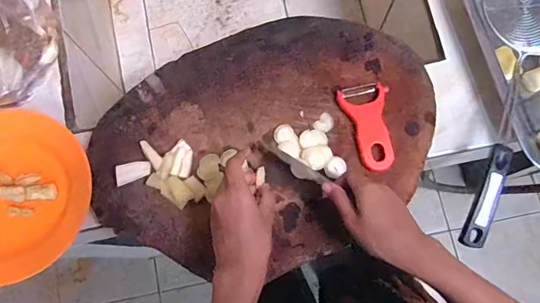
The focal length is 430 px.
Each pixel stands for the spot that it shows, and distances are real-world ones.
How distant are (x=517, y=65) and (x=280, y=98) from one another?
30.8cm

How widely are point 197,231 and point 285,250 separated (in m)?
0.110

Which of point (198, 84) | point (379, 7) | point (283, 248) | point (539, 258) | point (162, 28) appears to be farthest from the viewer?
point (539, 258)

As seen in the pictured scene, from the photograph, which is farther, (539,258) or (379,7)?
(539,258)

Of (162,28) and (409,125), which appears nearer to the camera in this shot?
(409,125)

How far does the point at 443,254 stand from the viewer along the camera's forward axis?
418mm

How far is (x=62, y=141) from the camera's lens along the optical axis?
541 mm

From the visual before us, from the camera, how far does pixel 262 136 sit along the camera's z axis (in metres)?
0.549

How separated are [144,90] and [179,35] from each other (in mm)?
384

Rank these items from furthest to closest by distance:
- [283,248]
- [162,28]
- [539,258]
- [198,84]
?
[539,258]
[162,28]
[198,84]
[283,248]

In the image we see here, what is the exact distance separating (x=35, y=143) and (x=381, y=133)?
437 millimetres

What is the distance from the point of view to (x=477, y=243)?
0.498m

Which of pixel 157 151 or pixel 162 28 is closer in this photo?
pixel 157 151

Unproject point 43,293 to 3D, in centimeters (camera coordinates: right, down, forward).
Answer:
(-65.7, 41.2, 125.0)

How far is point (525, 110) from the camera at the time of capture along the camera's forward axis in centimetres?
58.1

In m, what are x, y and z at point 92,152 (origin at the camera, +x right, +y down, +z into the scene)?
(-0.223, 0.001, 0.541)

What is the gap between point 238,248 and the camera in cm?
41.0

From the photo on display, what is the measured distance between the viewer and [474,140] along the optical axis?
0.560 m

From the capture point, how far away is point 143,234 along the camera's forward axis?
515 mm

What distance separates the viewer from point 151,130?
1.808 ft

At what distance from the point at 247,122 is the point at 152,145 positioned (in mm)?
123

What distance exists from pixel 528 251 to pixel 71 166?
4.103 ft

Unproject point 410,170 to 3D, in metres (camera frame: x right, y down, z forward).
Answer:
(0.174, 0.024, 0.535)
